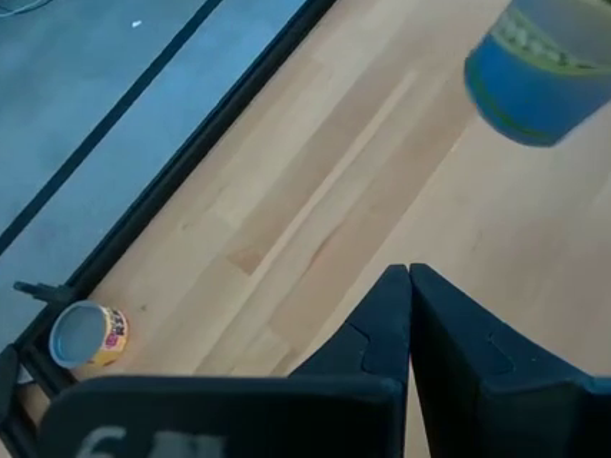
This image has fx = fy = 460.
<question>Which one, the small can at [85, 337] or the blurred can at [593, 29], is not the leftmost of the two?</question>
<answer>The blurred can</answer>
<question>Seen from the camera, does reaching the small can at [85, 337] from its left put the hand between the blurred can at [593, 29] and the small can at [85, 337]?</question>
<answer>No</answer>
<question>Moving straight from the camera at a steady speed, which of the small can at [85, 337] or the blurred can at [593, 29] would be reached sooner?</question>
<answer>The blurred can</answer>
<question>Pulled directly away from the camera, would the blurred can at [593, 29] lead the way ahead of the small can at [85, 337]?</question>
<answer>No</answer>
